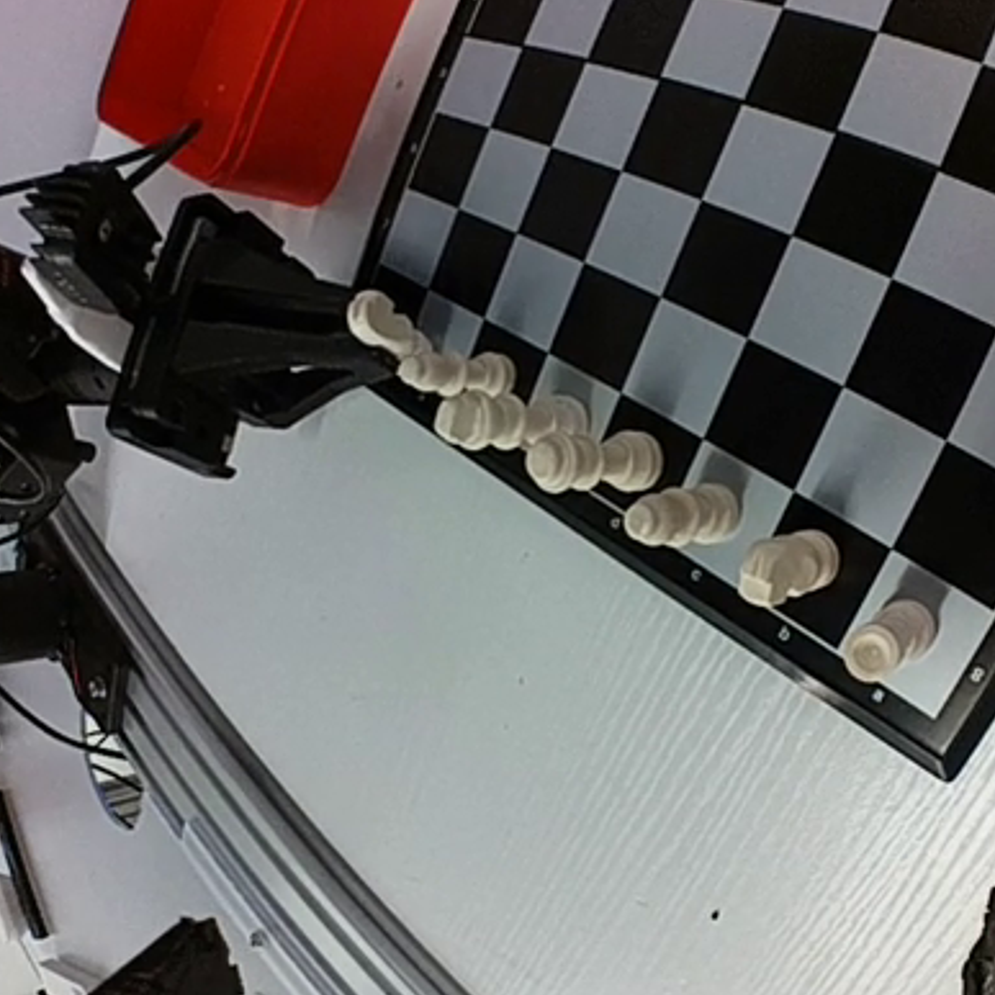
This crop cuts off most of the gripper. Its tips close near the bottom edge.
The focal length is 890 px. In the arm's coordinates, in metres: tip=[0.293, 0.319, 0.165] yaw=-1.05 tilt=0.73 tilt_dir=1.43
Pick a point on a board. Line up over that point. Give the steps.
Board: at (862, 209)
Where the gripper would land: (931, 705)
Gap right in the image ~ -0.015 m
Gap up in the image ~ 0.132 m
Image right, in the arm's axes = (cos(yaw), sin(yaw)) = (cos(-1.05), sin(-1.05)) = (0.498, -0.867)
Image up, in the arm's axes = (-sin(yaw), cos(yaw)) = (0.867, 0.498)
Move = gap right * image right + gap up * image up = -0.015 * (0.498, -0.867) + 0.132 * (0.867, 0.498) = (0.107, 0.079) m
New position = tip + move = (0.293, 0.319) + (0.107, 0.079) = (0.400, 0.398) m
Distance to move = sqrt(0.107**2 + 0.079**2) = 0.133 m
Lined up before the move (within 0.02 m)? 0.133 >= 0.02, so no
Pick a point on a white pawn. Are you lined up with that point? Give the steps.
White pawn: at (903, 631)
Where the gripper would land: (931, 705)
Gap right in the image ~ -0.005 m
Gap up in the image ~ 0.021 m
Image right, in the arm's axes = (cos(yaw), sin(yaw)) = (cos(-1.05), sin(-1.05)) = (0.498, -0.867)
Image up, in the arm's axes = (-sin(yaw), cos(yaw)) = (0.867, 0.498)
Move = gap right * image right + gap up * image up = -0.005 * (0.498, -0.867) + 0.021 * (0.867, 0.498) = (0.016, 0.015) m
New position = tip + move = (0.293, 0.319) + (0.016, 0.015) = (0.309, 0.334) m
Distance to move = sqrt(0.016**2 + 0.015**2) = 0.022 m
Lined up (within 0.02 m)? 0.022 >= 0.02, so no
